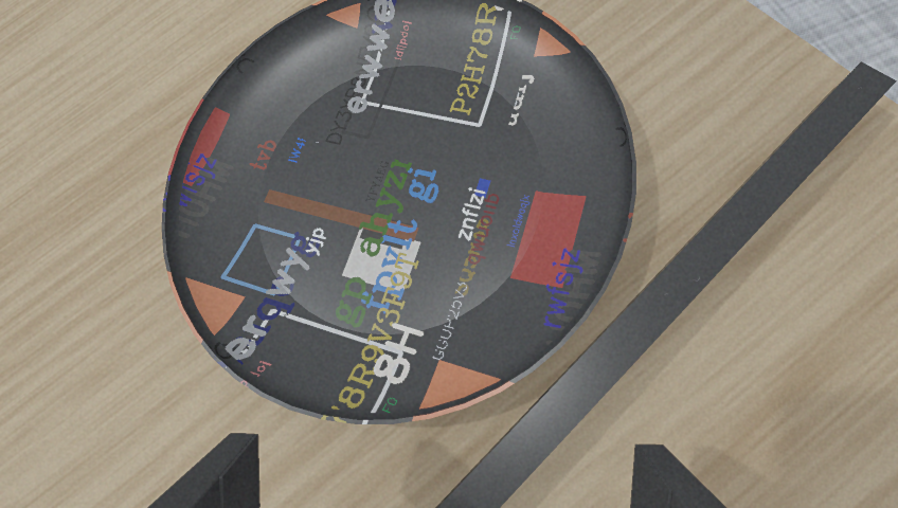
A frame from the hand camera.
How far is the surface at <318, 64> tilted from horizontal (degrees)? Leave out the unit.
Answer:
20
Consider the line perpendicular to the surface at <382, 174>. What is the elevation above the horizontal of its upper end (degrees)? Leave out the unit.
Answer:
90
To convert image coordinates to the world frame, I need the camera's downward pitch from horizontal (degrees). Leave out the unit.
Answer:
71
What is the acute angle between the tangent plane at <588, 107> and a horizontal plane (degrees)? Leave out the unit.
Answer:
30
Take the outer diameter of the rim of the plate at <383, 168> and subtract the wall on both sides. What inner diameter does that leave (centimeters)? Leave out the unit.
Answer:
15.6
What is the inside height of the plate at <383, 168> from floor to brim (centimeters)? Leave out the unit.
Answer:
1.5
